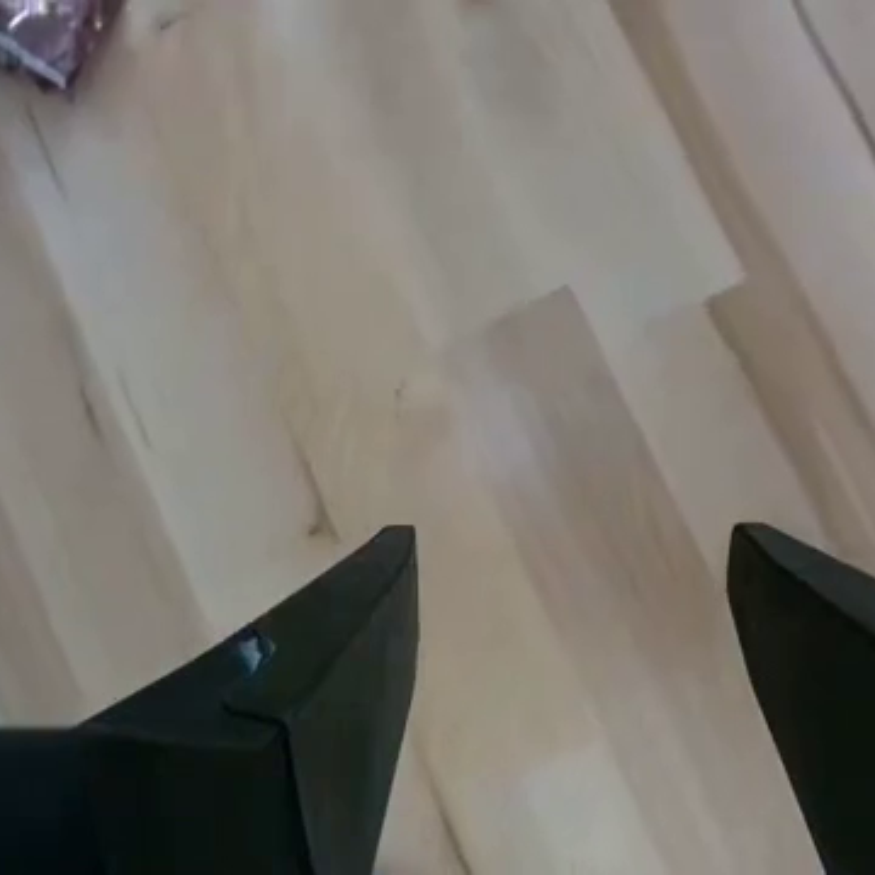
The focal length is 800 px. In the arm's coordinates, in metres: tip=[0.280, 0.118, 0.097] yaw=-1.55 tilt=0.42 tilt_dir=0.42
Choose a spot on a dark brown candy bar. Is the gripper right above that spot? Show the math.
Dark brown candy bar: at (35, 37)
Where the gripper would land: (630, 513)
Gap right in the picture ≈ -0.160 m
Gap up in the picture ≈ 0.129 m
Picture right, in the arm's axes = (cos(yaw), sin(yaw)) = (cos(-1.55), sin(-1.55)) = (0.021, -1.000)
Picture up, in the arm's axes = (-sin(yaw), cos(yaw)) = (1.000, 0.021)
Move = gap right × picture right + gap up × picture up = -0.160 × (0.021, -1.000) + 0.129 × (1.000, 0.021) = (0.126, 0.163) m
Target = tip + move = (0.280, 0.118) + (0.126, 0.163) = (0.406, 0.281) m
Distance to move = √(0.126² + 0.163²) = 0.206 m
Lined up (within 0.02 m)? 0.206 ≥ 0.02, so no
